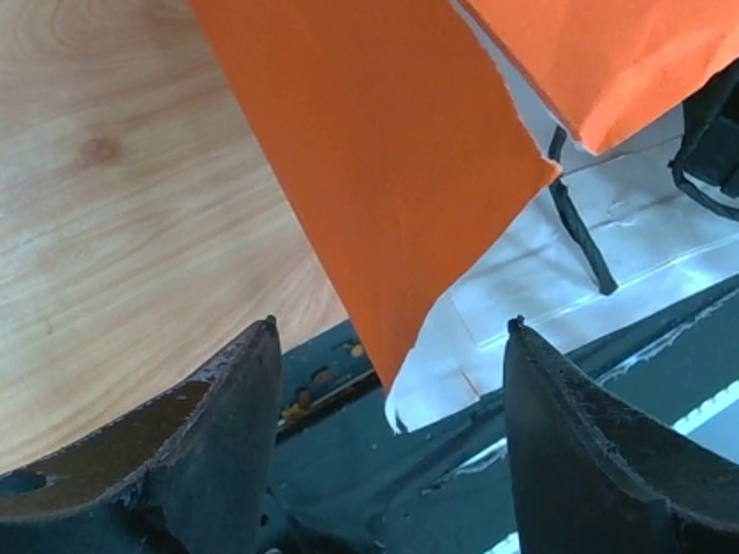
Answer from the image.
i need the depth for the surface at (64,458)
Answer in cm. Round it. Don't use digits.
Nine centimetres.
How much distance separates the camera from the surface at (424,88) in cm? Round it. Don't use digits.
Twelve centimetres.
Judging by depth only, is the surface at (238,138) nearer to the viewer than the surface at (470,80)? Return a boolean.
False
Determine the additional camera distance of the surface at (294,240) over the surface at (400,83). Answer in cm. Round it. Don't use digits.
Twenty-two centimetres.
What is the distance between the surface at (424,88) and the surface at (238,138), measured point to point in cm? Round it. Don't use digits.
Twenty-two centimetres.
For this image, is the surface at (50,160) less than 69 centimetres away from the camera? Return a boolean.
True
